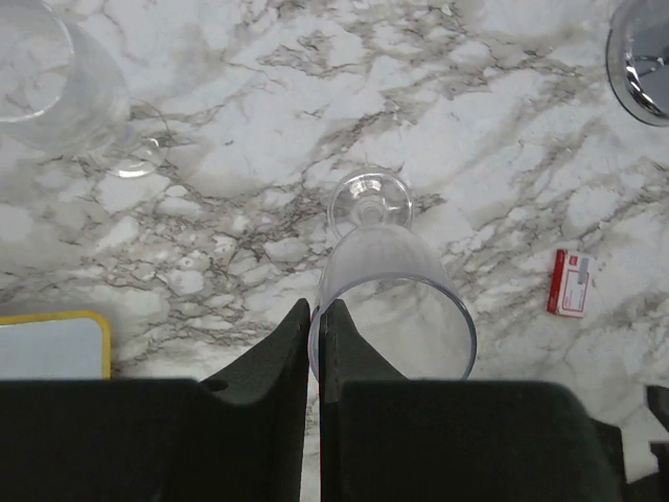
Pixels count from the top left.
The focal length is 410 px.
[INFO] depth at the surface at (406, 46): 39 centimeters
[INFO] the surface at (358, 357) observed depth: 9 centimeters
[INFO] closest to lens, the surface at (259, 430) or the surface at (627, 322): The surface at (259, 430)
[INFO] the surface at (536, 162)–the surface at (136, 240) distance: 40 centimeters
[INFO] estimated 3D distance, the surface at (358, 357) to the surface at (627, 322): 50 centimeters
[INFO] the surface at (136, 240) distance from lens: 36 centimeters
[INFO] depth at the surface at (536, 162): 43 centimeters
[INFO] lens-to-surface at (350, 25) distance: 38 centimeters
